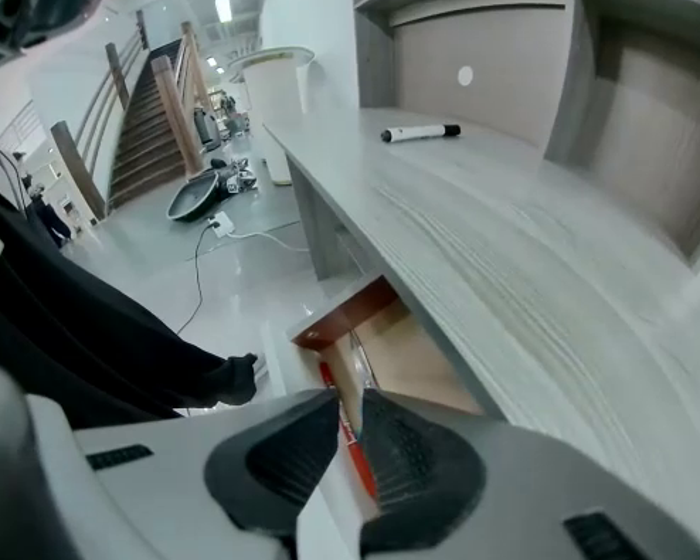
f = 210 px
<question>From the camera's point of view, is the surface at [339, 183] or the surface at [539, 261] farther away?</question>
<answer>Between the surface at [339, 183] and the surface at [539, 261], the one that lies farther from the camera is the surface at [339, 183].</answer>
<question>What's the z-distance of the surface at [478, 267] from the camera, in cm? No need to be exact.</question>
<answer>The surface at [478, 267] lies at roughly 8 cm from the camera.</answer>
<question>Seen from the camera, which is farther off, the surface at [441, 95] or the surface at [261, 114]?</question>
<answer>Of the surface at [441, 95] and the surface at [261, 114], the more distant from the viewpoint is the surface at [261, 114].</answer>
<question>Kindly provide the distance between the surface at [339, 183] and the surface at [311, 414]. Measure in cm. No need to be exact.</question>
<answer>From the surface at [339, 183] to the surface at [311, 414] it is 15 cm.</answer>
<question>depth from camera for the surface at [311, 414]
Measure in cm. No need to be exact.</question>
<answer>From the viewpoint of this photo, the surface at [311, 414] is 8 cm away.</answer>
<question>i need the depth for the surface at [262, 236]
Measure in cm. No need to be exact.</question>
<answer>The camera depth at the surface at [262, 236] is 91 cm.</answer>
